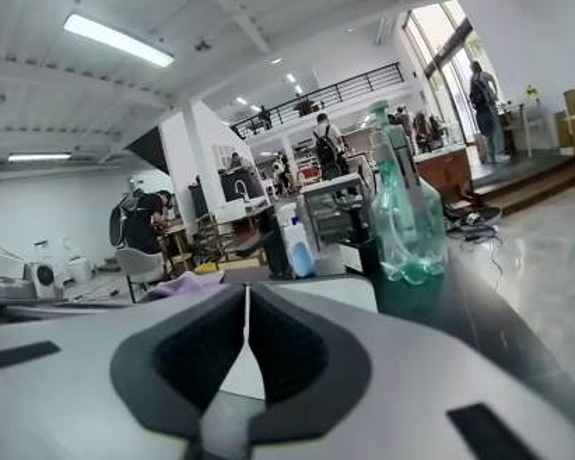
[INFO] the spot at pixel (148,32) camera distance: 123 centimeters
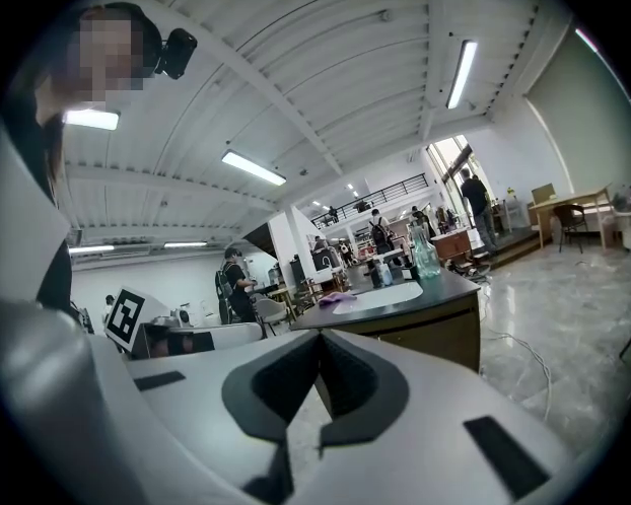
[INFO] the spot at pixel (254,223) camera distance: 422 centimeters
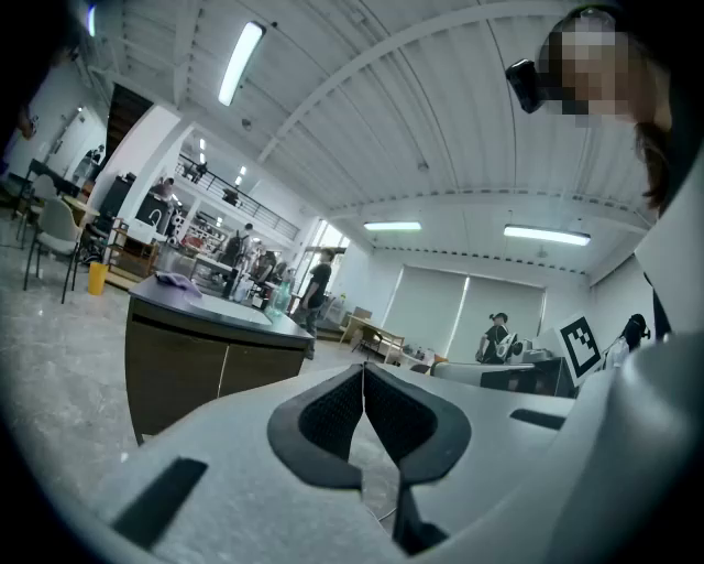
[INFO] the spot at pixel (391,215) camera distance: 313 centimeters
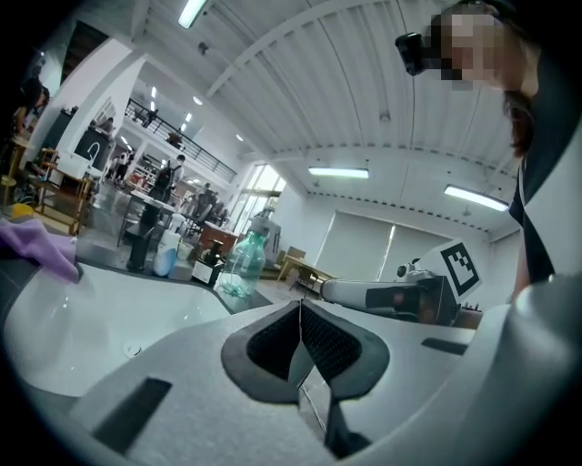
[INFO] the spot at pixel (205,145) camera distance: 446 centimeters
